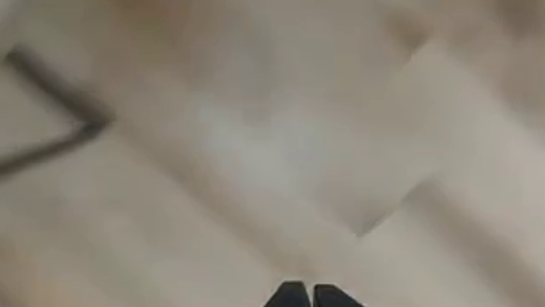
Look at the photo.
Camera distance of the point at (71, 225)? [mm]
Close to 301 millimetres.
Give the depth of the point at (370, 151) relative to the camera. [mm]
The depth is 276 millimetres.
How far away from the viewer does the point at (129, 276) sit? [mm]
I'd estimate 303 millimetres.
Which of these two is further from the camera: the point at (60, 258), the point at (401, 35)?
It's the point at (60, 258).
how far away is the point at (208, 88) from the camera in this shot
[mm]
Maybe 279 millimetres.
